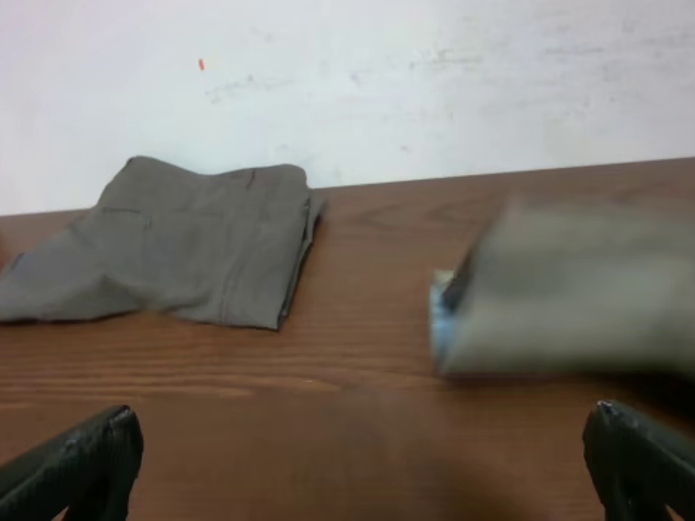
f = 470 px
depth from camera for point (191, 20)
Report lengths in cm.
Its depth is about 49.6cm.

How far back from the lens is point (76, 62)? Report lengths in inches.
That's 20.6in.

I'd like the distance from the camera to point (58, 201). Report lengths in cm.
Looks like 62.1cm.

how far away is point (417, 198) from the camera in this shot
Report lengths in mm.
Somewhere near 552mm.

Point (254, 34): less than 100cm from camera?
Yes.

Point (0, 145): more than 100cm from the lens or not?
No.

